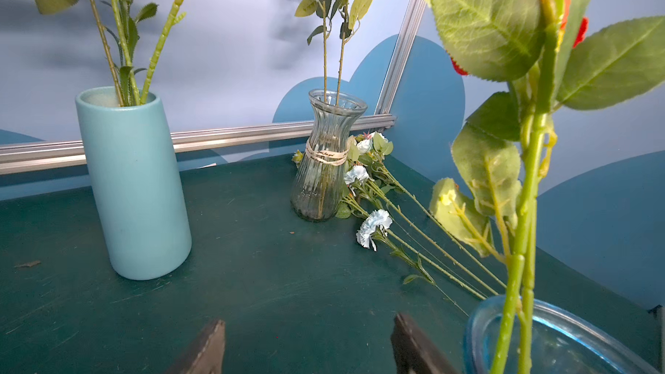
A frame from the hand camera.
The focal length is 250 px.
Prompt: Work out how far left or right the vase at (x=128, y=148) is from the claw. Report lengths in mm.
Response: Left by 172 mm

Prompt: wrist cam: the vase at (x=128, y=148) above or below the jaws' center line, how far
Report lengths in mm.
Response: Up by 4 mm

